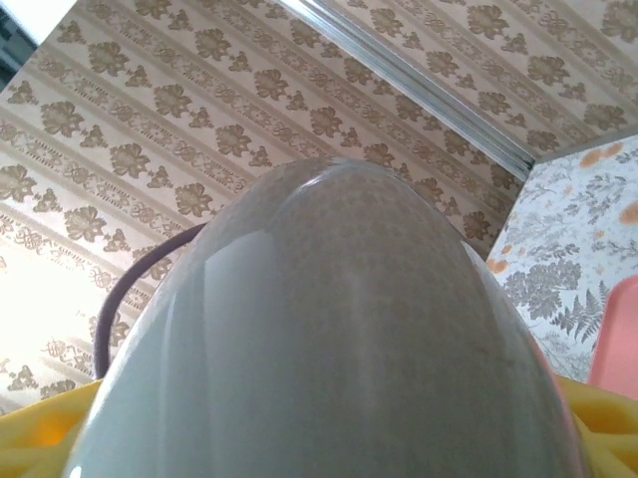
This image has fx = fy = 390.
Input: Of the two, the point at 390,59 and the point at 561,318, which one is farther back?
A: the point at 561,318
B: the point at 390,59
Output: B: the point at 390,59
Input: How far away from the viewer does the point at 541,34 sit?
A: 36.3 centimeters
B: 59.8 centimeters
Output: B: 59.8 centimeters
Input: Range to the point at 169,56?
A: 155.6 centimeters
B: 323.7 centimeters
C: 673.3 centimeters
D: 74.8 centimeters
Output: D: 74.8 centimeters
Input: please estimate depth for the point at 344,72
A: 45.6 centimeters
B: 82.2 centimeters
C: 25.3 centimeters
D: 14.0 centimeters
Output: B: 82.2 centimeters
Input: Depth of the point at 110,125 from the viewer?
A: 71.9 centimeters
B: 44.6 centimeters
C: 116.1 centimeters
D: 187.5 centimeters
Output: A: 71.9 centimeters
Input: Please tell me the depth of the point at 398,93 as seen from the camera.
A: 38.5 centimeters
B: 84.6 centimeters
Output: B: 84.6 centimeters
